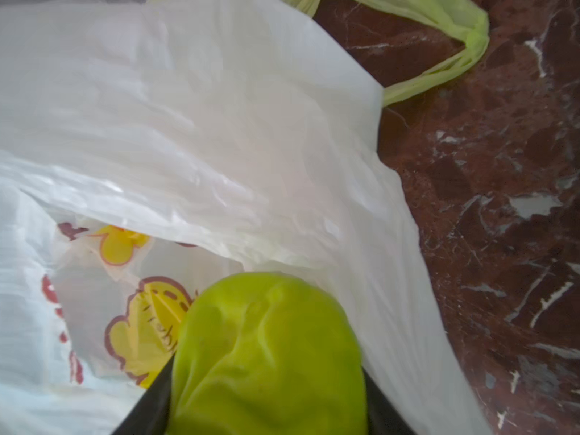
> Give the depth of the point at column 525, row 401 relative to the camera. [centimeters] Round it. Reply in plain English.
The depth of the point at column 525, row 401 is 16 cm.
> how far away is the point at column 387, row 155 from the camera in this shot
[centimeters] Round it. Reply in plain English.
The depth of the point at column 387, row 155 is 22 cm.
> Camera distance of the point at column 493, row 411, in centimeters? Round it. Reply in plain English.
The distance from the camera to the point at column 493, row 411 is 17 cm.
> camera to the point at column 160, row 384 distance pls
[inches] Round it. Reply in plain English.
Along the camera's viewing axis, the point at column 160, row 384 is 3 in out.
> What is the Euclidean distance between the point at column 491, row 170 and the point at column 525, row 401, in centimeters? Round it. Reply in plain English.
The distance separating the point at column 491, row 170 and the point at column 525, row 401 is roughly 14 cm.
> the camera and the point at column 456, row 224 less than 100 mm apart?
No.
